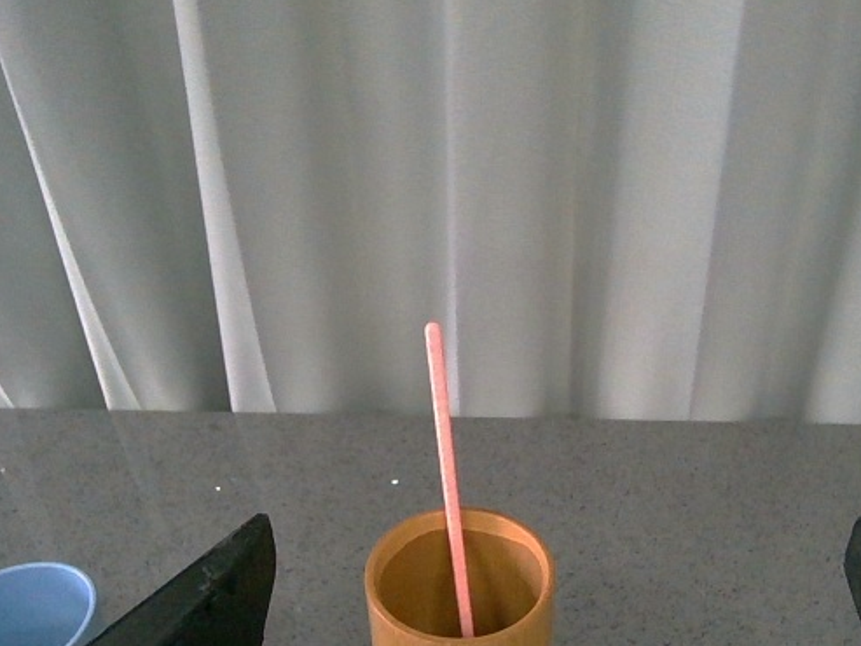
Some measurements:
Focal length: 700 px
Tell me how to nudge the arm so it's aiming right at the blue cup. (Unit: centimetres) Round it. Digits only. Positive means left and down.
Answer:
[25, 21]
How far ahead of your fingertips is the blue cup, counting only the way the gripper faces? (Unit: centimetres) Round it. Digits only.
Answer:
16
